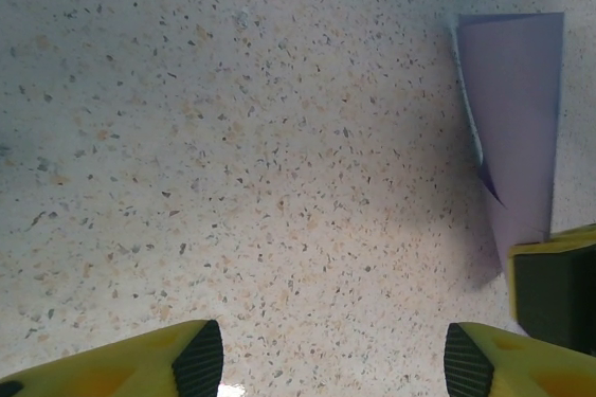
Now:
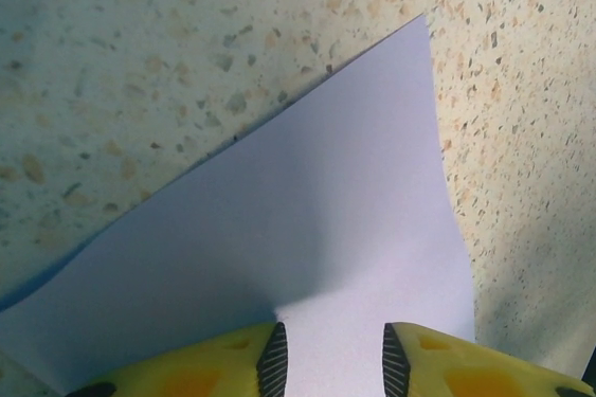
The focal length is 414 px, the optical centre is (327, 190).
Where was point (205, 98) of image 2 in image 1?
[371, 30]
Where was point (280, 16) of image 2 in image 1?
[390, 13]
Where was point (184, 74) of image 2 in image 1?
[367, 22]
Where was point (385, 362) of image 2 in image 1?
on the gripper
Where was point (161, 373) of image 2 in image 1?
on the gripper
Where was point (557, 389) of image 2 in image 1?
on the gripper
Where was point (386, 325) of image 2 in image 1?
on the gripper
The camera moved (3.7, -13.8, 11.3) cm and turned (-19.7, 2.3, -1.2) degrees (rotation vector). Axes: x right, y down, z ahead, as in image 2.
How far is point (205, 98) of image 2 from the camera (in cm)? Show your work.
In image 1: (371, 30)
Lens distortion: small
Corrected for the turn = (371, 30) rotated by (19.7, -2.3, 1.2) degrees = (368, -165)
Parallax in y = -165 − 98 = -263 px
Pixels from centre = -165 − 190 = -355 px
Depth = (focal length × move down − pixels from centre × move ahead) / parallax = (414 × (-13.8) − (-355) × 11.3) / (-263) = (-5713.2 − (-4011.5)) / (-263) = -1701.7 / (-263) = 6.5 cm
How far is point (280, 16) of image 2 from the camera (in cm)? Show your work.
In image 1: (390, 13)
Lens distortion: small
Corrected for the turn = (390, 13) rotated by (19.7, -2.3, 1.2) degrees = (393, -190)
Parallax in y = -190 − 16 = -206 px
Pixels from centre = -190 − 190 = -380 px
Depth = (focal length × move down − pixels from centre × move ahead) / parallax = (414 × (-13.8) − (-380) × 11.3) / (-206) = (-5713.2 − (-4294)) / (-206) = -1419.2 / (-206) = 6.9 cm
